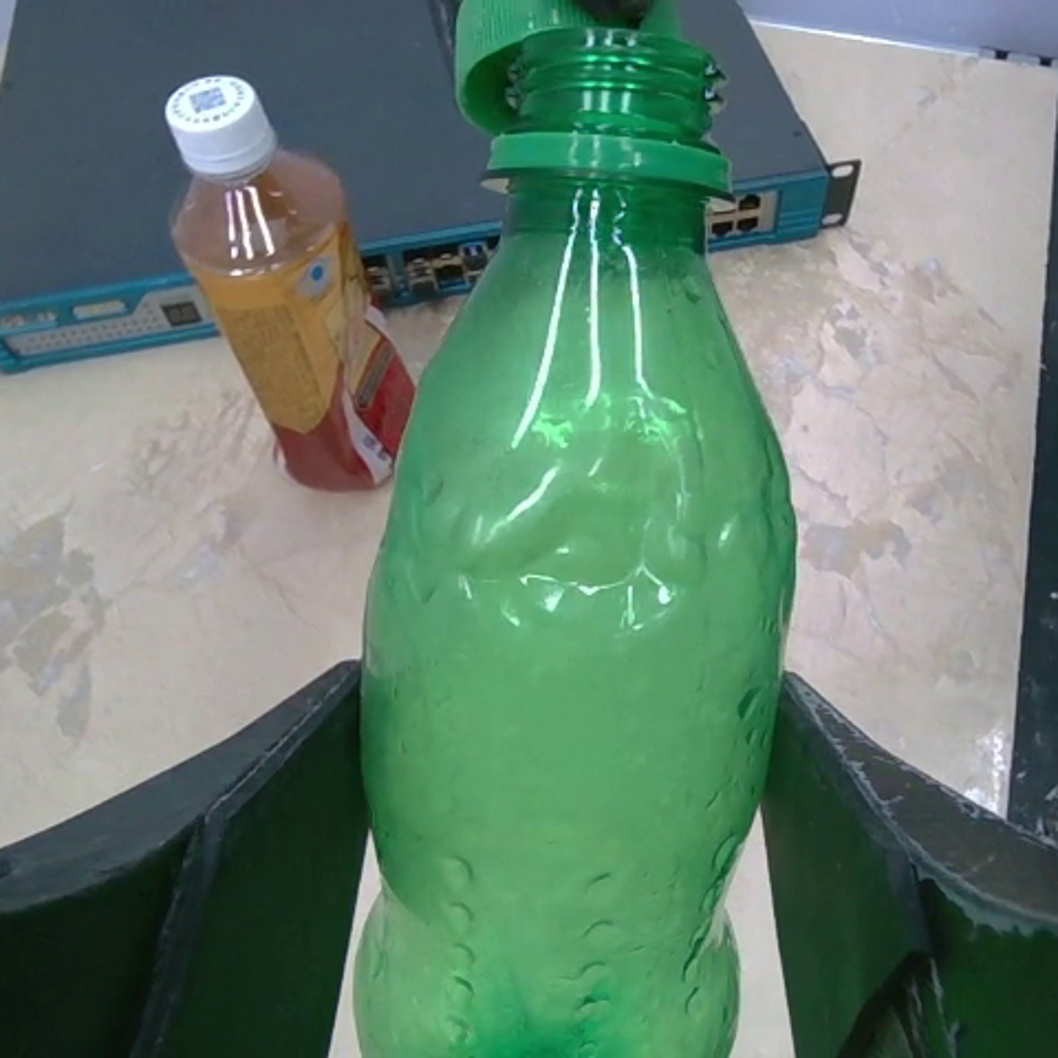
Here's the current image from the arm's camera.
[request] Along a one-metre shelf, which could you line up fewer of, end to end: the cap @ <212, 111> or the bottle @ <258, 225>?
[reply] the bottle
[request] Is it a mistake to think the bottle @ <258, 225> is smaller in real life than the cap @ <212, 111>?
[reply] yes
